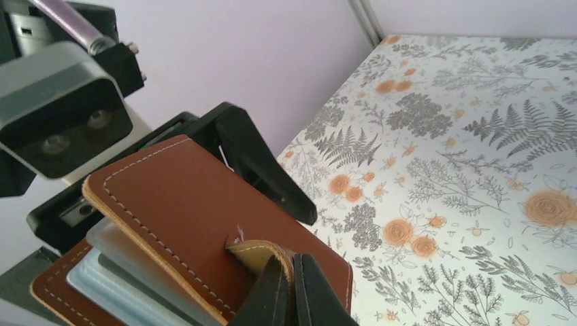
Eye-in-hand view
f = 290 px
Judge whether point column 507, row 81 lies more than 90 cm away from the camera. Return JSON.
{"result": false}
Judge whether point column 391, row 53 lies more than 28 cm away from the camera. Return JSON.
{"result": true}
Judge whether point column 294, row 242 lies more than 15 cm away from the camera. Return JSON.
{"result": false}
Judge whether point column 525, row 168 lies more than 70 cm away from the camera. Return JSON.
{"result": false}
Judge whether point column 211, row 49 lies more than 90 cm away from the camera. Return JSON.
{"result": false}
